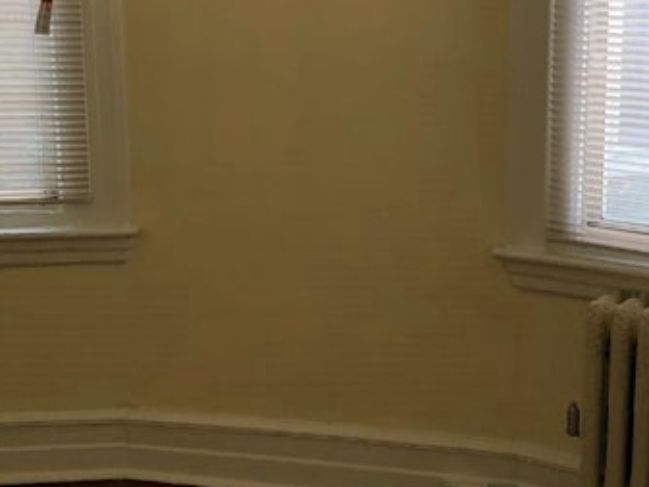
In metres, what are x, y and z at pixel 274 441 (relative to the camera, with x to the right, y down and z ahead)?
(-0.14, 0.53, 3.22)

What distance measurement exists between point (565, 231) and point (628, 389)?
400mm

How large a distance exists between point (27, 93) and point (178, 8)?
1.49ft

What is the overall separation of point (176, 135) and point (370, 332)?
28.3 inches

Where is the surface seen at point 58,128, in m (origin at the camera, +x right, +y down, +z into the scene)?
(-0.69, -0.30, 3.07)

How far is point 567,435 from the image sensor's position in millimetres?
3022

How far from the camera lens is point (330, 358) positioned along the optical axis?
3161 mm

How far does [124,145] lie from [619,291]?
4.22ft

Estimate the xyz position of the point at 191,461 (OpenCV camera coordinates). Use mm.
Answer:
(-363, 593, 3272)

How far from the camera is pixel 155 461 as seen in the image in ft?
10.8

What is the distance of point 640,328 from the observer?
8.80 feet

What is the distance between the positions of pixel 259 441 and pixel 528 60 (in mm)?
1234

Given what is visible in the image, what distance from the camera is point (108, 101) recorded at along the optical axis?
9.98 feet

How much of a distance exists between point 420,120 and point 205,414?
1.00 meters

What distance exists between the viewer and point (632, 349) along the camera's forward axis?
2.73m

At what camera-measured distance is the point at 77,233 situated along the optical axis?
3.10m

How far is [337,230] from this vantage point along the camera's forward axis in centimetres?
306

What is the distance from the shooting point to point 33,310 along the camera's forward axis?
10.5 ft
